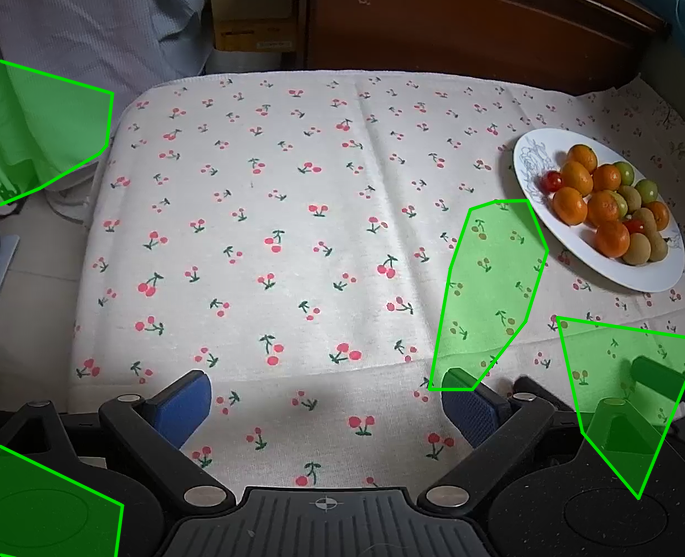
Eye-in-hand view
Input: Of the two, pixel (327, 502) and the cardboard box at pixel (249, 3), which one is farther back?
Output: The cardboard box at pixel (249, 3)
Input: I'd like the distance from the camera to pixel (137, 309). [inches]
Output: 9.2 inches
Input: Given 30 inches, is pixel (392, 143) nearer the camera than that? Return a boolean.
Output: True
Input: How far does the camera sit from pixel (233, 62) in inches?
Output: 22.9 inches
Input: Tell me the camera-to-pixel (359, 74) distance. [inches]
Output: 15.9 inches
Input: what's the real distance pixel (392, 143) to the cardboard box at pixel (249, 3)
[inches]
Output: 14.5 inches
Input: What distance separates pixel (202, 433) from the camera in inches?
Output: 7.9 inches
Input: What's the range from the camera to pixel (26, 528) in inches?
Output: 1.6 inches
